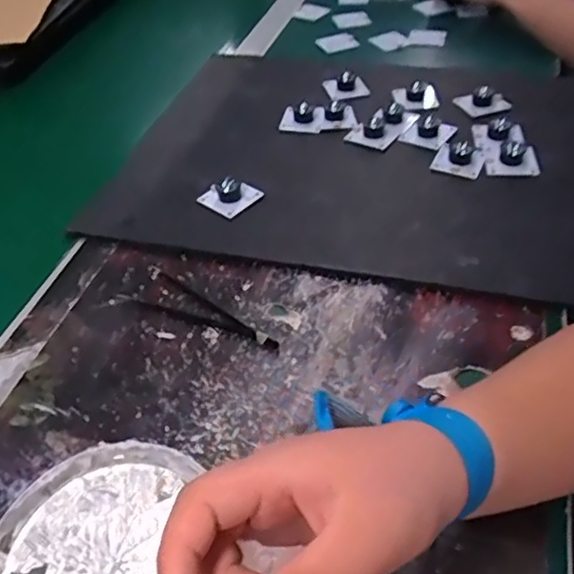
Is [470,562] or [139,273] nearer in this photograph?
[470,562]

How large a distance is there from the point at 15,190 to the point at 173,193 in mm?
452

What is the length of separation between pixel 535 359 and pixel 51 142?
74.4 cm

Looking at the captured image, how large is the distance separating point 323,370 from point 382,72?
416 mm

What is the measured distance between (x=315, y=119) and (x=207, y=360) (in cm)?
31.4

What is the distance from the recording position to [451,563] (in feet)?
1.029

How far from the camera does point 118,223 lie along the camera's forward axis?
1.725ft

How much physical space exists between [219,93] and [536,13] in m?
0.453

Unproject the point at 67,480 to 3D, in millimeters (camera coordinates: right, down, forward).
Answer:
(-129, 113, 358)

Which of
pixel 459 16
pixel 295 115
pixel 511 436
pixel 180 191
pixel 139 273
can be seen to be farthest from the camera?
pixel 459 16

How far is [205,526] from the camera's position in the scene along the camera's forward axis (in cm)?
20.2

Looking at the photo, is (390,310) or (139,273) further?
(139,273)

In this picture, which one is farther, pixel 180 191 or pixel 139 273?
pixel 180 191

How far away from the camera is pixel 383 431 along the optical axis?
9.53 inches

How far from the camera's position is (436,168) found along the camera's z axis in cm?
55.5

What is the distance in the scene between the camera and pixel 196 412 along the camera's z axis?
39.0 centimetres

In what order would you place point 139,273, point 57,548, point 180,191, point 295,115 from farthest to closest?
point 295,115
point 180,191
point 139,273
point 57,548

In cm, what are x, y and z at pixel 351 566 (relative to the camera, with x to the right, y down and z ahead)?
(2.1, 9.3, 20.2)

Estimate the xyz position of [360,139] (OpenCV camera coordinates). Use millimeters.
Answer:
(72, -144, 598)

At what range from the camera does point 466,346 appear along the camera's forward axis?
0.413 meters

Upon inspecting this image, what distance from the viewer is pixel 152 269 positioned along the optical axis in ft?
1.600

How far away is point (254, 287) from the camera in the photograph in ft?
1.538

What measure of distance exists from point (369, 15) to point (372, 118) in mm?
319
